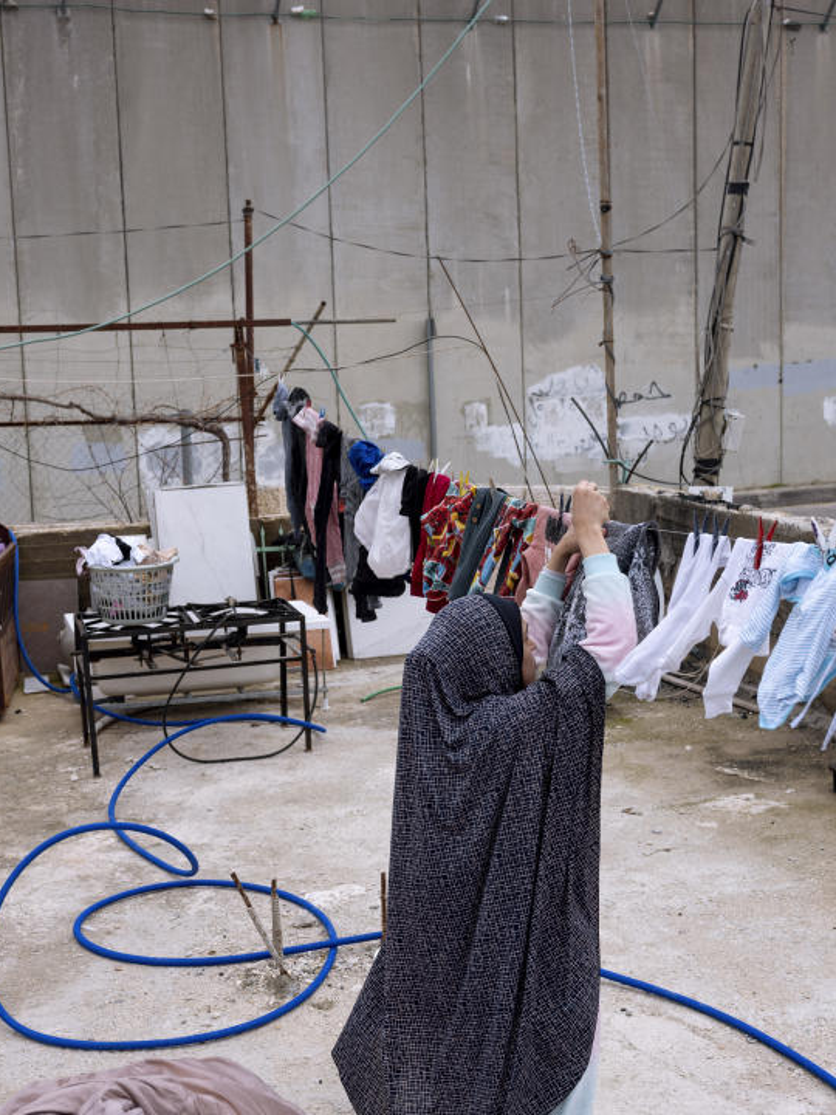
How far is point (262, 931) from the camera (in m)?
4.77
